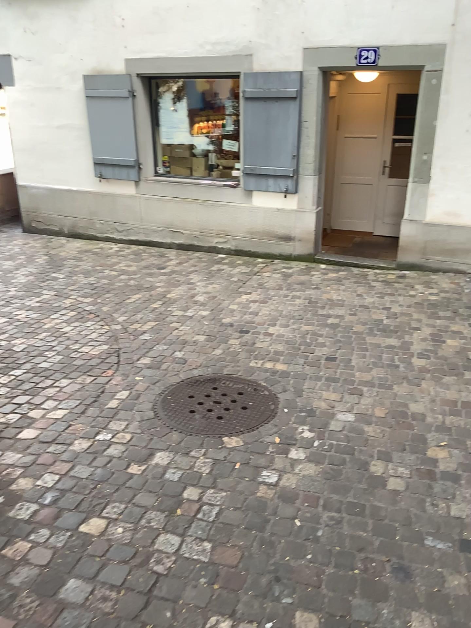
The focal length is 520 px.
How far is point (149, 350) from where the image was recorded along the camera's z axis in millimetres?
3866

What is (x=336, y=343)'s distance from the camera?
3.87m

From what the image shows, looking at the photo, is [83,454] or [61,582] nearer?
[61,582]

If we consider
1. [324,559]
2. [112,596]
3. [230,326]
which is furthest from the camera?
[230,326]

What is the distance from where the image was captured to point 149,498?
2.30 m

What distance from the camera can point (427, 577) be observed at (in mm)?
1860

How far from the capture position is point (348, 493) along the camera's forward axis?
231 centimetres

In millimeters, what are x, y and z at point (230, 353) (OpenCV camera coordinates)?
(-33, 286, 3779)

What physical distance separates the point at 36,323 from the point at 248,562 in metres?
3.26

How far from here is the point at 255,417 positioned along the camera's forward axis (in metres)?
2.96

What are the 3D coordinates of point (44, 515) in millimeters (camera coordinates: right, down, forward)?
(-808, 852, 2217)

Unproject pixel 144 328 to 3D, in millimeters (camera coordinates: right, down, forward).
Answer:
(-741, 123, 4278)

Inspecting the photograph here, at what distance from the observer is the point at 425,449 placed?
2.60 meters

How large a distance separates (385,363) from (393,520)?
5.07 feet

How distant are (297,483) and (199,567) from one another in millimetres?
630

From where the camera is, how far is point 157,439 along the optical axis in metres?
2.76

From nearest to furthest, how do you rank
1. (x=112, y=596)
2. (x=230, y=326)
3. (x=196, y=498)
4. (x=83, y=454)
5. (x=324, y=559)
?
(x=112, y=596) → (x=324, y=559) → (x=196, y=498) → (x=83, y=454) → (x=230, y=326)

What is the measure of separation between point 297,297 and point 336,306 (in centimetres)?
44

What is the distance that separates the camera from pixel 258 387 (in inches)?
129

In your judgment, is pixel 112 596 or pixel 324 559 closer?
pixel 112 596

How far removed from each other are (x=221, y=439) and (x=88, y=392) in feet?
3.35

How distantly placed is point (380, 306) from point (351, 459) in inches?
89.4

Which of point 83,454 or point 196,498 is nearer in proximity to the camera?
point 196,498
